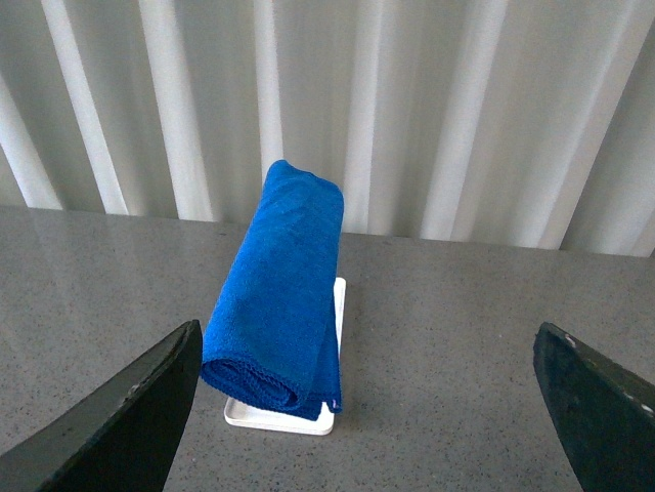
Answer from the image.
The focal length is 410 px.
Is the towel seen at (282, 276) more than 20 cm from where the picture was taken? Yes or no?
Yes
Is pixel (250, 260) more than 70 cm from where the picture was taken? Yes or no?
No
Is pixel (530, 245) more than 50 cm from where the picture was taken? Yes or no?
Yes
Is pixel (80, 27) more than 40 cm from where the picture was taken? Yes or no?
Yes
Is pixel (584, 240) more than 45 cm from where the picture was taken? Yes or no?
Yes
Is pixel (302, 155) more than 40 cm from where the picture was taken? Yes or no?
Yes
